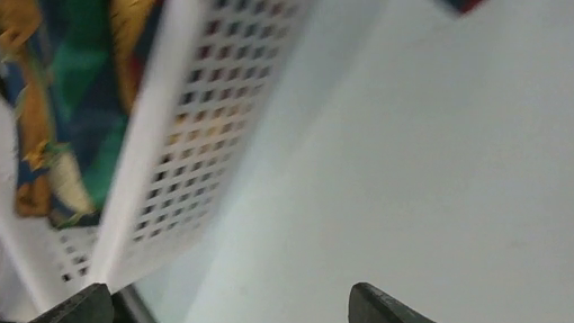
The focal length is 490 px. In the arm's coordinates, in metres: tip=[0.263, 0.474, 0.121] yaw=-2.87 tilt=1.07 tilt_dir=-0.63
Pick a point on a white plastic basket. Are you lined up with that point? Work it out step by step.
White plastic basket: pixel (238, 1)
Going straight down, the gripper lands at: (410, 249)
Gap right in the picture: about -0.040 m
Gap up in the picture: about 0.105 m
Picture right, in the arm's axes = (cos(yaw), sin(yaw)) = (cos(-2.87), sin(-2.87)) = (-0.963, -0.268)
Picture up, in the arm's axes = (-sin(yaw), cos(yaw)) = (0.268, -0.963)
Move = gap right * picture right + gap up * picture up = -0.040 * (-0.963, -0.268) + 0.105 * (0.268, -0.963) = (0.067, -0.090) m
Target = tip + move = (0.263, 0.474) + (0.067, -0.090) = (0.330, 0.384) m
Length of the move = sqrt(0.067^2 + (-0.090)^2) = 0.112 m
Lined up (within 0.02 m)? 0.112 >= 0.02, so no
